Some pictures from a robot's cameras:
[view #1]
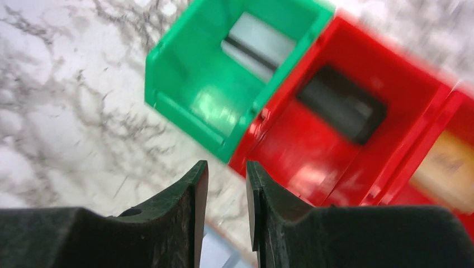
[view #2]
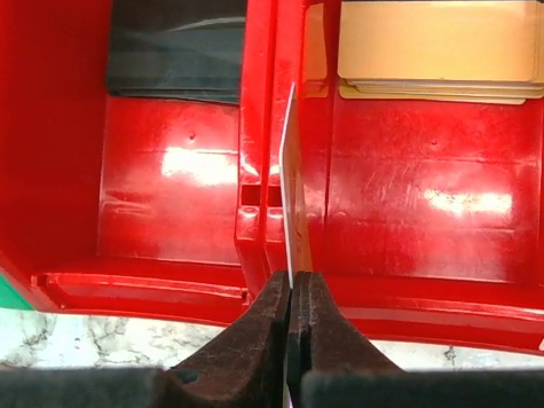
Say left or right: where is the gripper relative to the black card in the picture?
right
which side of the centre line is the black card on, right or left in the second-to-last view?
right
